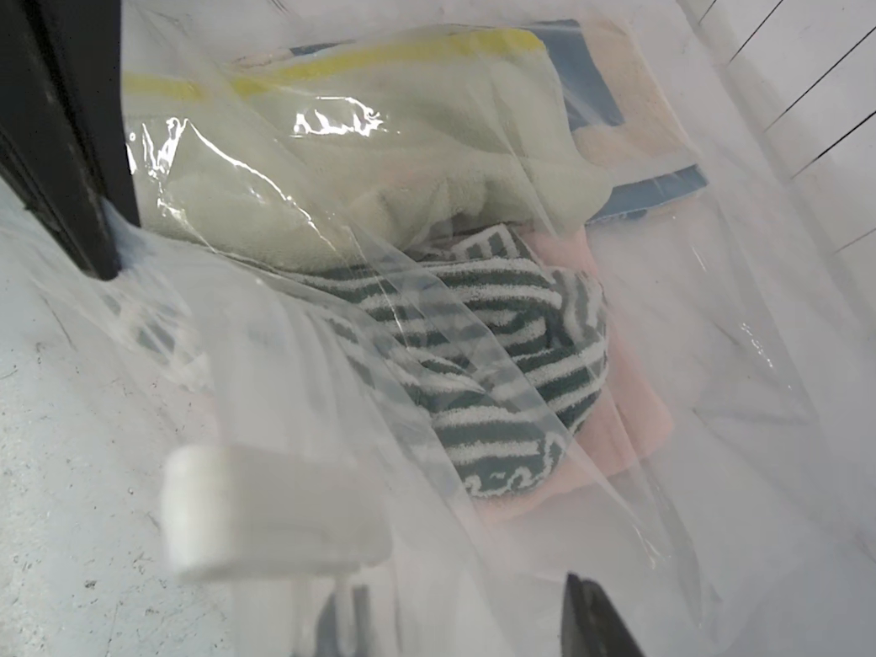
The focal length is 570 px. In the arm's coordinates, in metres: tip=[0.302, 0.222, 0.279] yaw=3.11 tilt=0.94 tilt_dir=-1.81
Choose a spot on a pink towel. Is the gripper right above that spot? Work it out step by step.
Pink towel: at (626, 429)
Spot straight below the gripper: (340, 595)
Offset right in the picture: about 0.191 m
Offset up in the picture: about 0.101 m
Picture right, in the arm's axes = (cos(yaw), sin(yaw)) = (cos(3.11), sin(3.11)) = (-1.000, 0.032)
Picture up, in the arm's axes = (-sin(yaw), cos(yaw)) = (-0.032, -1.000)
Move = offset right * picture right + offset up * picture up = 0.191 * (-1.000, 0.032) + 0.101 * (-0.032, -1.000) = (-0.194, -0.095) m
New position = tip + move = (0.302, 0.222) + (-0.194, -0.095) = (0.108, 0.127) m
Distance to move = sqrt((-0.194)^2 + (-0.095)^2) = 0.216 m
Lined up (within 0.02 m)? 0.216 >= 0.02, so no
